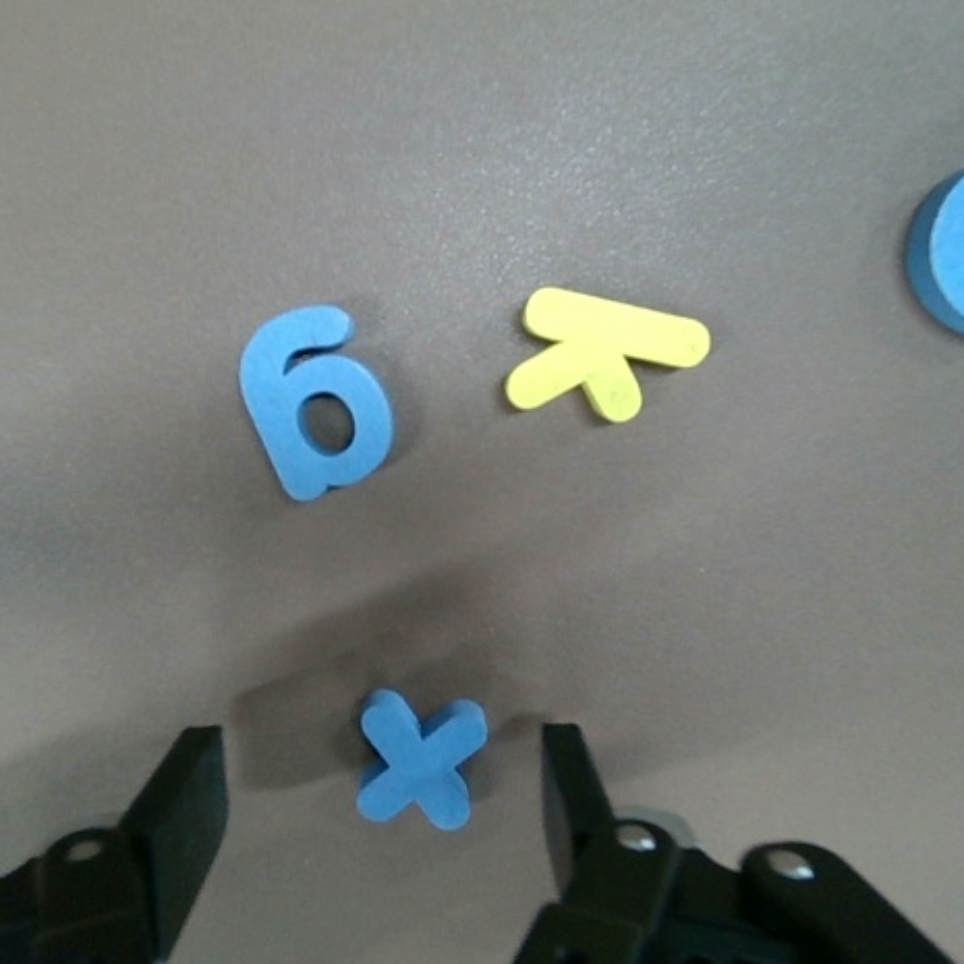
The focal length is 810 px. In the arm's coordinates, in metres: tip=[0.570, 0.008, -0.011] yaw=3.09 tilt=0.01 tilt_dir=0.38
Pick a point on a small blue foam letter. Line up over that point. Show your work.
Small blue foam letter: pixel (278, 378)
Where the gripper would land: (380, 761)
Error right in the image ~ -0.015 m
Error up in the image ~ 0.078 m
Image right, in the arm's axes = (cos(yaw), sin(yaw)) = (cos(3.09), sin(3.09)) = (-0.999, 0.052)
Image up, in the arm's axes = (-sin(yaw), cos(yaw)) = (-0.052, -0.999)
Move = error right * image right + error up * image up = -0.015 * (-0.999, 0.052) + 0.078 * (-0.052, -0.999) = (0.011, -0.079) m
Goal = tip + move = (0.570, 0.008) + (0.011, -0.079) = (0.581, -0.071) m
Distance to move = sqrt(0.011**2 + (-0.079)**2) = 0.080 m
Lined up before the move (within 0.02 m)? 0.080 >= 0.02, so no
